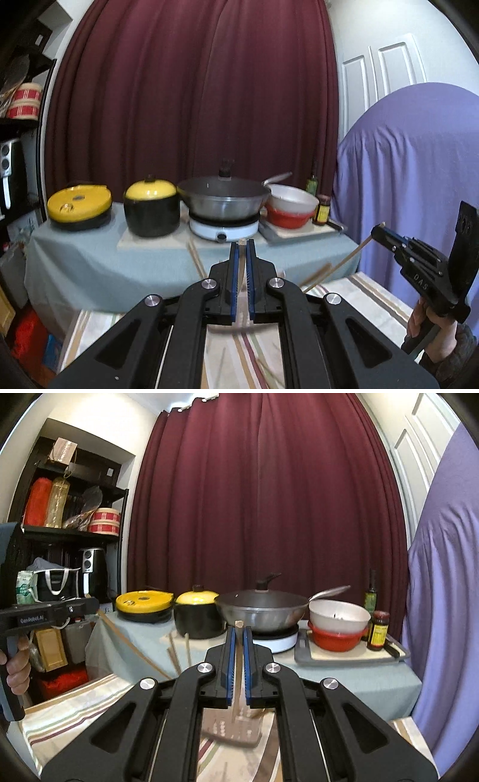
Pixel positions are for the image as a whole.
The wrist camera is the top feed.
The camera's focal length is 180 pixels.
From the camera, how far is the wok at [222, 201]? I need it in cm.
Approx. 50.4 centimetres.
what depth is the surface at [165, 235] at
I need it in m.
Approx. 0.587 metres.
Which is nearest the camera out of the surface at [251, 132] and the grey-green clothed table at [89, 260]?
The grey-green clothed table at [89, 260].
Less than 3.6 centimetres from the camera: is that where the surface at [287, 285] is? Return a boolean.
False
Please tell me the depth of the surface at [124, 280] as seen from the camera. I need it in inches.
Approx. 16.3 inches.
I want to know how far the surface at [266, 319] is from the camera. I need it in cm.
Approx. 6.3 centimetres.
